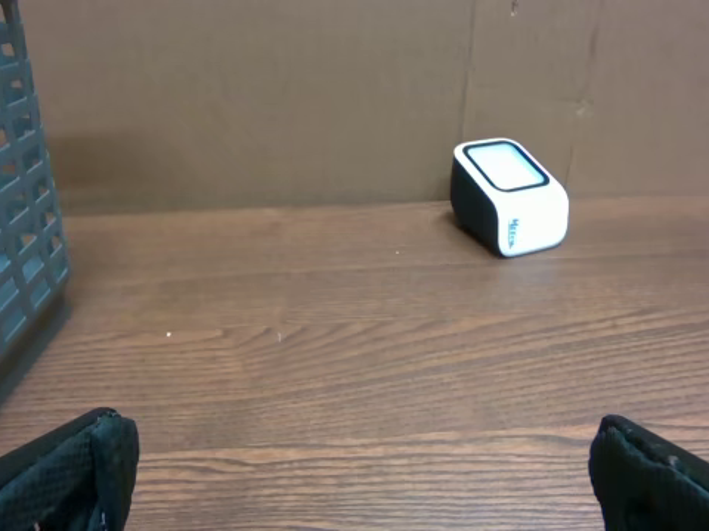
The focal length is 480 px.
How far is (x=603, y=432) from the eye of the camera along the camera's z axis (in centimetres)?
9.3

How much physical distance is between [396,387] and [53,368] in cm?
26.1

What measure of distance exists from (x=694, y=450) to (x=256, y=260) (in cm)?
39.6

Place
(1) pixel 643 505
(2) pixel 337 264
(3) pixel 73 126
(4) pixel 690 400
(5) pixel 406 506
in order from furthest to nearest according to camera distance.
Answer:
1. (3) pixel 73 126
2. (2) pixel 337 264
3. (4) pixel 690 400
4. (5) pixel 406 506
5. (1) pixel 643 505

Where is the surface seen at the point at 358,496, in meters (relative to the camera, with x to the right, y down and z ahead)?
(0.002, 0.130, 0.268)

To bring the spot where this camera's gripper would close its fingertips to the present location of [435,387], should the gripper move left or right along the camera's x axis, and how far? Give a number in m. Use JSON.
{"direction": "right", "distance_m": 0.057}

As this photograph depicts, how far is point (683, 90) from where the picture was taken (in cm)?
57.3

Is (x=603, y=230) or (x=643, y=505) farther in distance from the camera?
(x=603, y=230)

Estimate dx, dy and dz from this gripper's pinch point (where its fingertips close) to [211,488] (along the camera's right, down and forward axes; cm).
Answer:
(-8.2, 9.4, 17.9)

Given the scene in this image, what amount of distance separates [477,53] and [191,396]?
0.471 m

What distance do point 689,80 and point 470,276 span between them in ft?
1.264

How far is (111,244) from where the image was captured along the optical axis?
1.783 ft

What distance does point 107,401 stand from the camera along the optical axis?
0.334 metres

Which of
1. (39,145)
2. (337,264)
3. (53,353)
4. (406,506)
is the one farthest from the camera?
(337,264)

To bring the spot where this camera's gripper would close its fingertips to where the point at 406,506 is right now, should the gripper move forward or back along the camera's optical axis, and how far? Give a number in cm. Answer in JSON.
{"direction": "forward", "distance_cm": 16.7}

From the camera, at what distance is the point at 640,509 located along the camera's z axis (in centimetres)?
8.1

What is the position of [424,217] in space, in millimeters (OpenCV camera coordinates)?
(85, -58, 584)

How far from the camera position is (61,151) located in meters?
0.603

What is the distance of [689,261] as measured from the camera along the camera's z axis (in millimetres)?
478

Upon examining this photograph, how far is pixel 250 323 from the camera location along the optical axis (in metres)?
0.408

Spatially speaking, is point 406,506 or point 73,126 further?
point 73,126

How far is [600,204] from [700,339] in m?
0.272

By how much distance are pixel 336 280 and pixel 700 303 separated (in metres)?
0.328

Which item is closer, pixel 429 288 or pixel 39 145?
pixel 39 145

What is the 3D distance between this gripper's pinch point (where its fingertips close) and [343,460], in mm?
211

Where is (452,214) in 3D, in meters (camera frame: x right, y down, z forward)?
(0.121, -0.063, 0.590)

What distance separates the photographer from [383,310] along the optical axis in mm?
421
